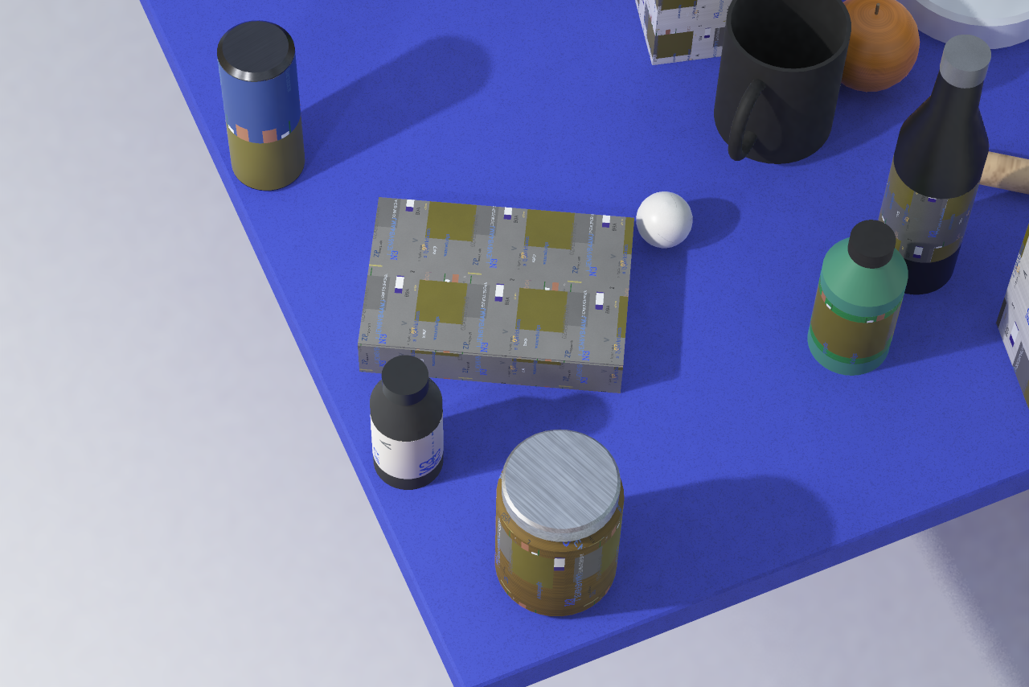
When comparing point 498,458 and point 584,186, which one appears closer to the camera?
point 498,458

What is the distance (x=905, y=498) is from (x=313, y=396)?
91.3 centimetres

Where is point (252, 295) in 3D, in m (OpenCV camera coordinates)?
(-0.264, -0.048, 2.519)

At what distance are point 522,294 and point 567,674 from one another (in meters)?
0.682

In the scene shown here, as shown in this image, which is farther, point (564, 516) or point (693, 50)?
point (693, 50)

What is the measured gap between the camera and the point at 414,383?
1.584 meters

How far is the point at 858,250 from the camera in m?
1.625

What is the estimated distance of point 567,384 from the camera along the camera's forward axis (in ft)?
5.594

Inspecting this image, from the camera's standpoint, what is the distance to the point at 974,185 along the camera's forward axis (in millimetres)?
1663

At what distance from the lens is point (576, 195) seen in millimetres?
1797

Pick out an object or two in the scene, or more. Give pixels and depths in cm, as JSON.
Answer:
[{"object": "book", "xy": [498, 294], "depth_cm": 170.9}, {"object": "ball", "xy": [664, 220], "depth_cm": 174.3}]

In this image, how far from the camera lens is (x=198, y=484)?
2401 millimetres

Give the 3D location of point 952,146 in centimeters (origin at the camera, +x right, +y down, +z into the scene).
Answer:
(28.5, -12.8, 162.5)

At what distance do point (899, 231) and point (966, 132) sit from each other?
0.355ft

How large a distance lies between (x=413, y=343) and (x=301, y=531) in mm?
725

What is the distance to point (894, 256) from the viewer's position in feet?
5.400

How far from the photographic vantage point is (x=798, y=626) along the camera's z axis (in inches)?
91.75

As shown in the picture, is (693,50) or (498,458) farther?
(693,50)
